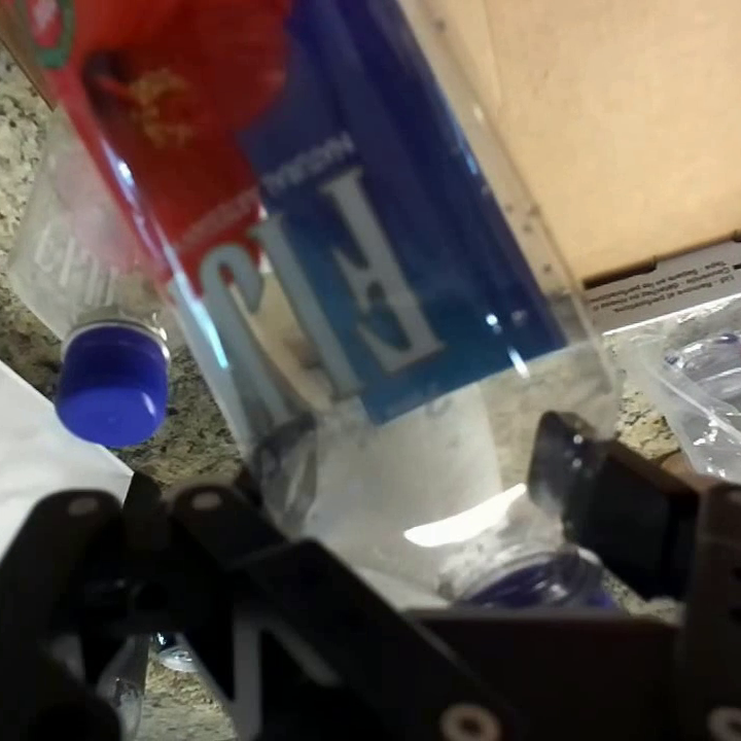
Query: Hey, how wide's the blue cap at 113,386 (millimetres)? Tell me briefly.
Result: Approximately 30mm.
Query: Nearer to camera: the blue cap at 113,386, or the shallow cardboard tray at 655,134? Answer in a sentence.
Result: The blue cap is closer to the camera.
